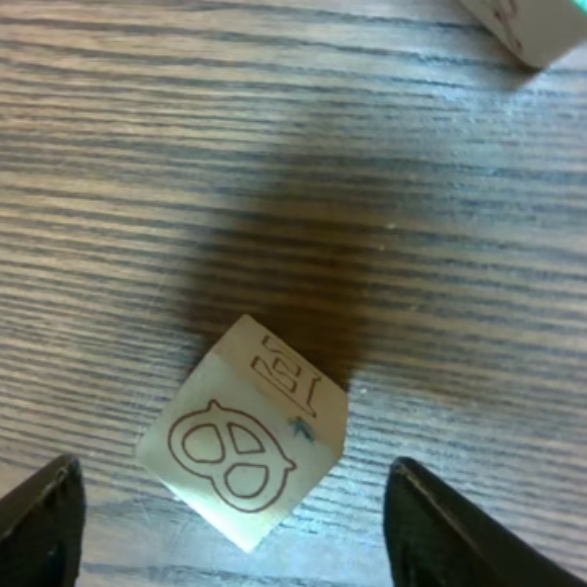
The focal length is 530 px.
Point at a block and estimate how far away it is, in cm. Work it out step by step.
Location: (242, 445)
Opposite edges: (186, 382), (313, 486)
Apparent size = √((313 - 186)² + (486 - 382)²) = 164 px
Actual size ≈ 2.9 cm
Distance from the camera = focal length × actual size / apparent size = 530 × 2.9 / 164 = 9.4 cm
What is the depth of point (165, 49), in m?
0.117
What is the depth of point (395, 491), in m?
0.089
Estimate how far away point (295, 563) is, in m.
0.133
